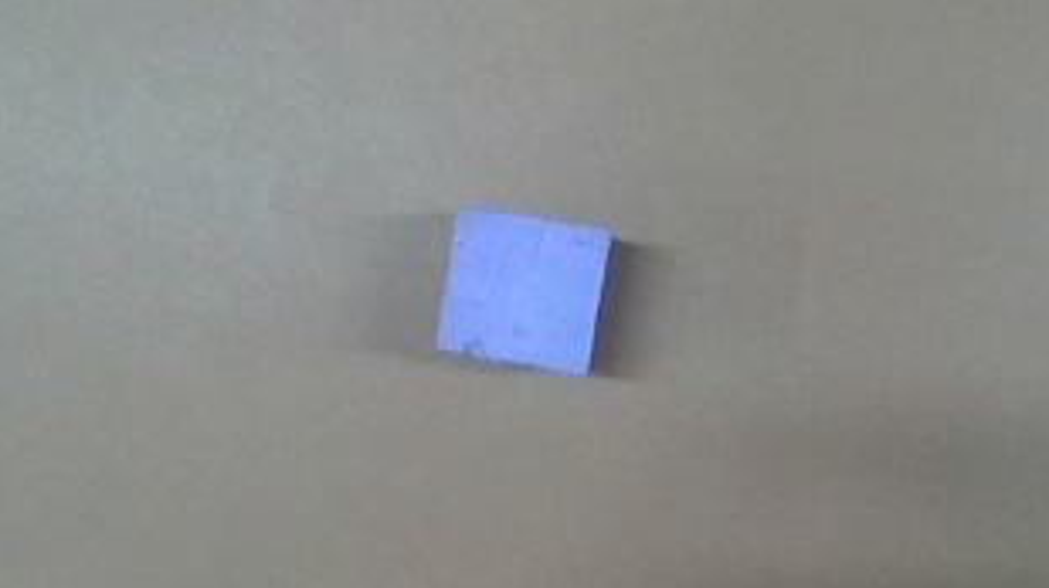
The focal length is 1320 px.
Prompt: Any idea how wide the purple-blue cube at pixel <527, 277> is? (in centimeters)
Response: 6

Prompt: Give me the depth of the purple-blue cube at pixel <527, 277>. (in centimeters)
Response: 52

